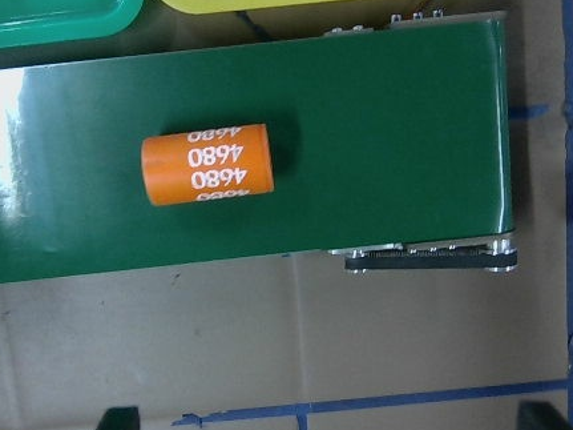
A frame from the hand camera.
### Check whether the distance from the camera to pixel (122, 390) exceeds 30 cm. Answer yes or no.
Yes

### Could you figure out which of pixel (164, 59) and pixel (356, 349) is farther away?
In terms of distance to the camera, between pixel (164, 59) and pixel (356, 349) the larger belongs to pixel (356, 349).

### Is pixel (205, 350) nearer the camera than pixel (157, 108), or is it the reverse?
Of pixel (205, 350) and pixel (157, 108), the shallower in depth is pixel (157, 108).

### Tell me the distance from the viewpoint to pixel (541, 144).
Measured from the camera, pixel (541, 144) is 50.0 cm away.

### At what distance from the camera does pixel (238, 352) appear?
By my estimate, pixel (238, 352) is 52.9 cm from the camera.

